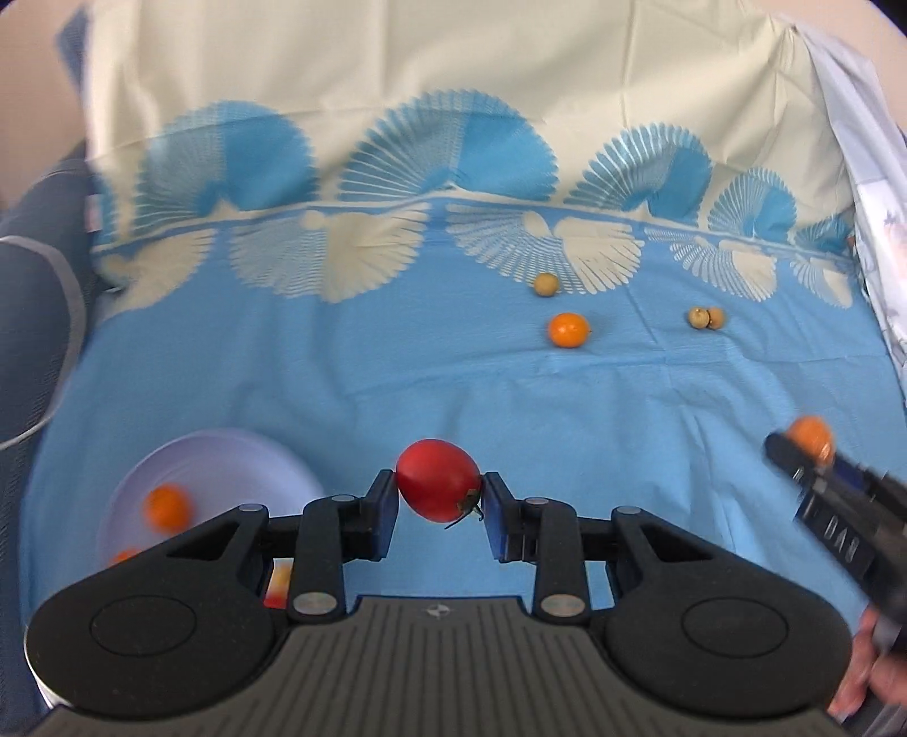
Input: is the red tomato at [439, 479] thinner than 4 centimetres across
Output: yes
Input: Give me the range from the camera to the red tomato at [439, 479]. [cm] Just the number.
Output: 13.2
